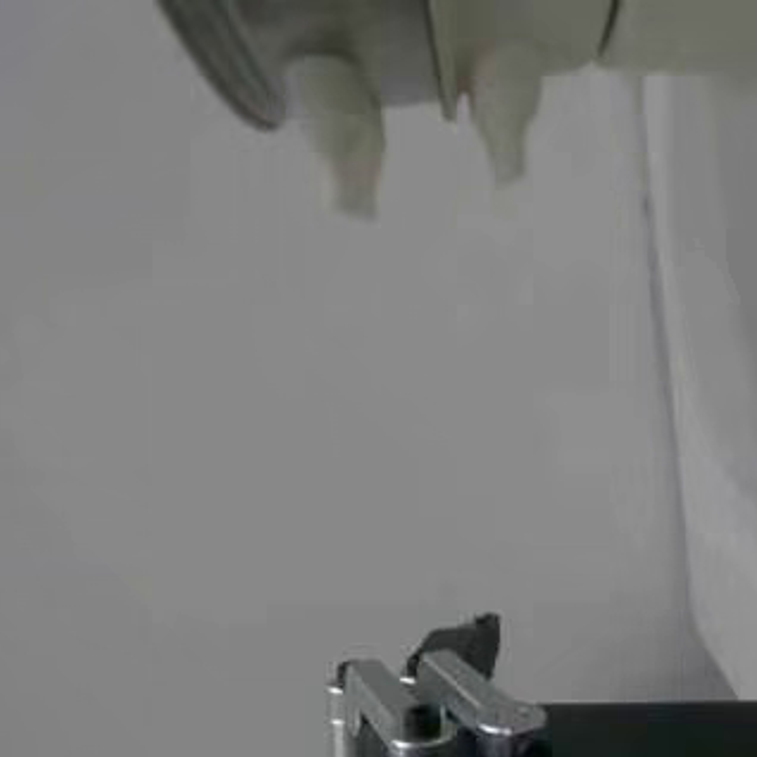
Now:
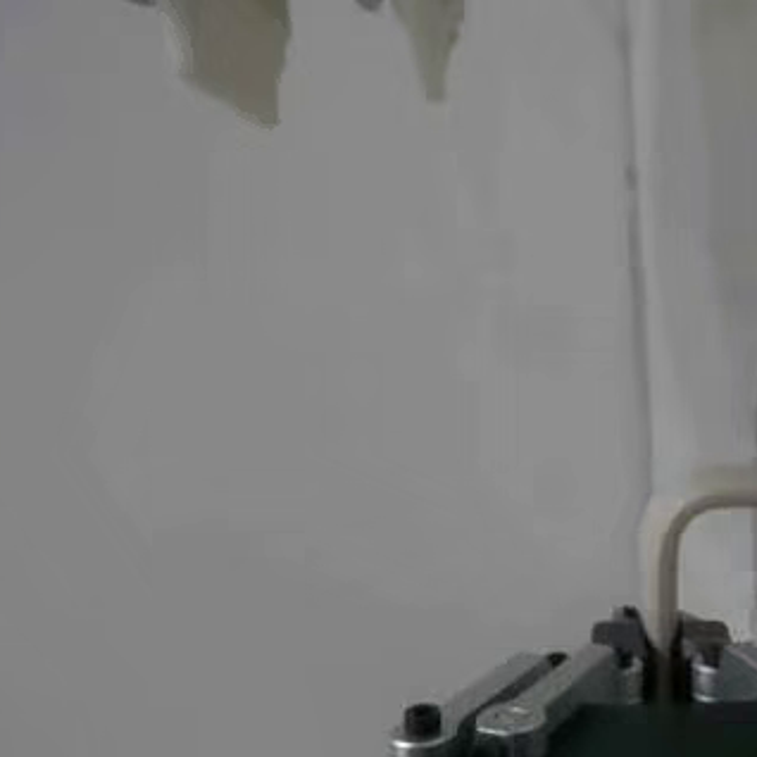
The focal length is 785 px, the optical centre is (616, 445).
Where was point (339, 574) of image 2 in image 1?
[406, 592]
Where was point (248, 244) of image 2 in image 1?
[314, 300]
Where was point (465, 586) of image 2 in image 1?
[520, 596]
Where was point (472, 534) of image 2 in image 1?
[524, 548]
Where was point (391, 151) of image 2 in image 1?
[437, 209]
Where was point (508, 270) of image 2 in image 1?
[545, 308]
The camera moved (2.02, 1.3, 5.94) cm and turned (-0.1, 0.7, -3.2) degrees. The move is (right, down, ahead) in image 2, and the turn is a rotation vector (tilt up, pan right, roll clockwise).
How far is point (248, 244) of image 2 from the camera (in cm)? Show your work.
Same point in image 1: (314, 300)
Lens distortion: small
Without the rotation = (314, 300) rotated by (0.1, -0.7, 3.2) degrees = (312, 281)
Parallax in x = 312 - 248 = 64 px
Pixels from centre = 312 - 616 = -304 px
Depth = (focal length * move right - pixels from centre * move ahead) / parallax = (785 * 2.02 - (-304) * 5.94) / 64 = (1585.7 - (-1805.76)) / 64 = 3391.46 / 64 = 53.0 cm
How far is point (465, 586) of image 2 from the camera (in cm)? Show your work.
Same point in image 1: (520, 596)
Lens distortion: small
Without the rotation = (520, 596) rotated by (0.1, -0.7, 3.2) degrees = (502, 589)
Parallax in x = 502 - 465 = 37 px
Pixels from centre = 502 - 616 = -114 px
Depth = (focal length * move right - pixels from centre * move ahead) / parallax = (785 * 2.02 - (-114) * 5.94) / 37 = (1585.7 - (-677.16)) / 37 = 2262.86 / 37 = 61.2 cm
